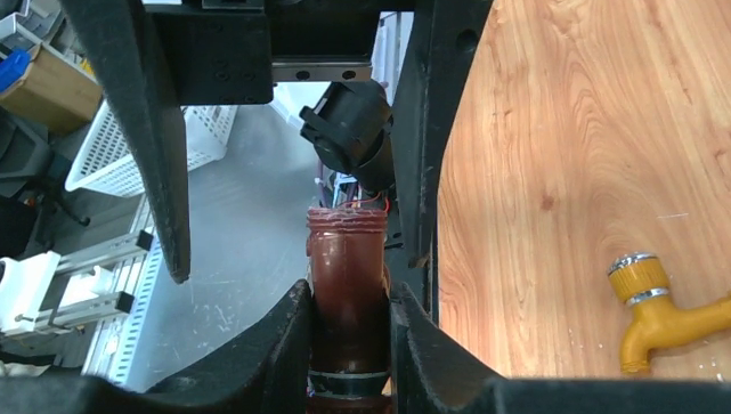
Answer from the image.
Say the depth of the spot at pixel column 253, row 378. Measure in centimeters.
7.5 centimeters
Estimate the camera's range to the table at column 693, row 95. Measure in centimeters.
43.9 centimeters
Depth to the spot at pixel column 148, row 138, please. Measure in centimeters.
14.9 centimeters
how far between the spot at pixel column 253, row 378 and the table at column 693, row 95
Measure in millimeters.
497 millimeters
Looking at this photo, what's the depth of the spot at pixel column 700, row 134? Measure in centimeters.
41.8 centimeters
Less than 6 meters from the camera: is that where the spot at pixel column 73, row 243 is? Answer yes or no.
Yes
